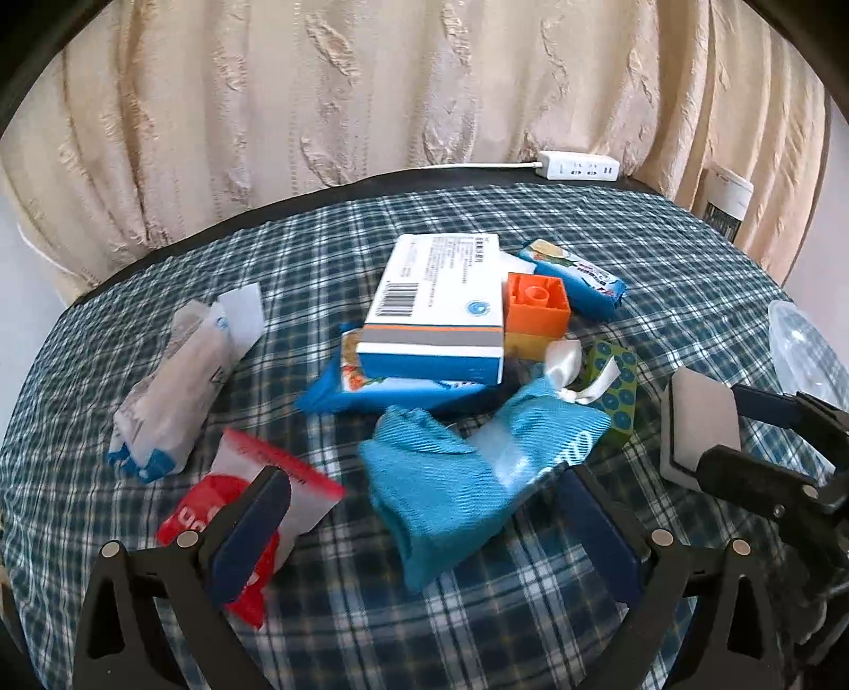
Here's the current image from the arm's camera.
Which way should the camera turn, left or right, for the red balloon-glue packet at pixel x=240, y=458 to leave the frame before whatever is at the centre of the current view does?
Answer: right
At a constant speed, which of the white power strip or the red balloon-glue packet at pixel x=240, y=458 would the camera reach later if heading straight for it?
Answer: the white power strip
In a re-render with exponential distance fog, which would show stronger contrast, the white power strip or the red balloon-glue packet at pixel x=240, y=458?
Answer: the red balloon-glue packet
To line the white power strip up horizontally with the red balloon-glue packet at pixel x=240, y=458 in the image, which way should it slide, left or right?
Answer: left
